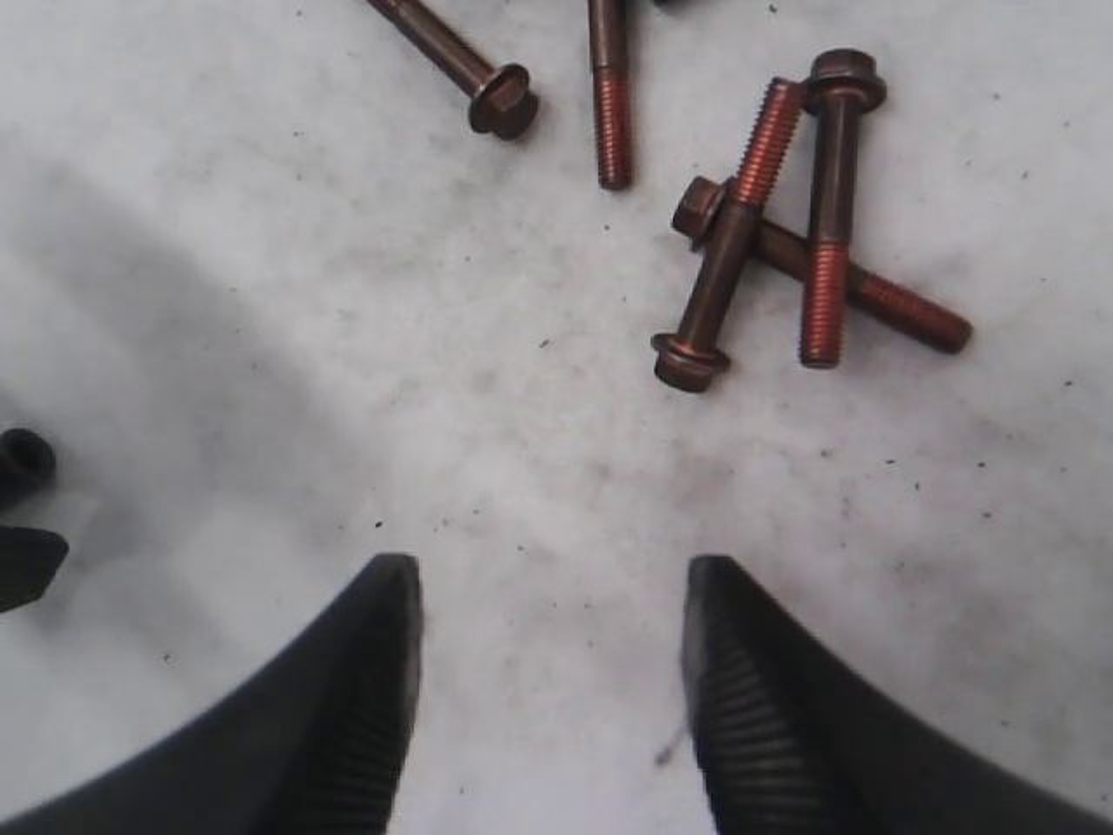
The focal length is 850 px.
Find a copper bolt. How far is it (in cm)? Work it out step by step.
Location: (844, 86)
Edge pixels: (840, 358), (846, 50)
Size in pixels = √((846 - 840)² + (358 - 50)²) = 308 px
Real size ≈ 7.1 cm
Distance from the camera = focal length · real size / size in pixels = 850 · 7.1 / 308 = 19.6 cm
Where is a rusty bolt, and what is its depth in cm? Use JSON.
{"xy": [891, 303], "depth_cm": 20.0}
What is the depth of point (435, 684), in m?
0.232
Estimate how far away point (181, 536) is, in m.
0.249
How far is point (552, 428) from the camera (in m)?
0.225
